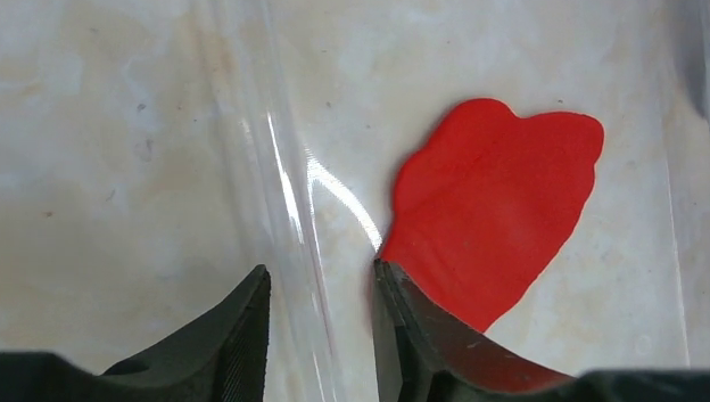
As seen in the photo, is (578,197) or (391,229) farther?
(578,197)

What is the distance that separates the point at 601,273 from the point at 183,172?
214mm

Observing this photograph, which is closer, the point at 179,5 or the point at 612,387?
the point at 612,387

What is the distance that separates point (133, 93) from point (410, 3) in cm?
11.3

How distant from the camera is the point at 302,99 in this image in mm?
180

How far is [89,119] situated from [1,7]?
3.8 centimetres

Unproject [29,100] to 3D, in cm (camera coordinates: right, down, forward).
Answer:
(-9.6, -3.0, 14.0)

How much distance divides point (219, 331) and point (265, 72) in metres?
0.11

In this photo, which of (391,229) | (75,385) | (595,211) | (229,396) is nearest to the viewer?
(75,385)

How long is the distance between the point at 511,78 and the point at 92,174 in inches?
6.96

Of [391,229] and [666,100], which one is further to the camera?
[666,100]

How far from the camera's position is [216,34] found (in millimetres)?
164

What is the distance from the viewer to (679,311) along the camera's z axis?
0.29 metres

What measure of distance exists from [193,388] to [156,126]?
0.12 metres

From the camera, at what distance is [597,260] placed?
0.26m

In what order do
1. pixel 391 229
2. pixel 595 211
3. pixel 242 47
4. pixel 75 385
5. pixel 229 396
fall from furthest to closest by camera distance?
pixel 595 211, pixel 391 229, pixel 242 47, pixel 229 396, pixel 75 385

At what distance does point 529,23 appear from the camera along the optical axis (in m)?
0.23

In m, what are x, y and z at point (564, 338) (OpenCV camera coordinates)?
(0.105, 0.069, 0.249)

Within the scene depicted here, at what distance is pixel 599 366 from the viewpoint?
0.26 m

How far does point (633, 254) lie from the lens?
0.27 metres

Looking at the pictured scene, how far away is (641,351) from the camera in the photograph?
0.914 feet

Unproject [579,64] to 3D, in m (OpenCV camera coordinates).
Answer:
(0.109, -0.066, 0.246)

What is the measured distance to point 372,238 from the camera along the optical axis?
19.6cm
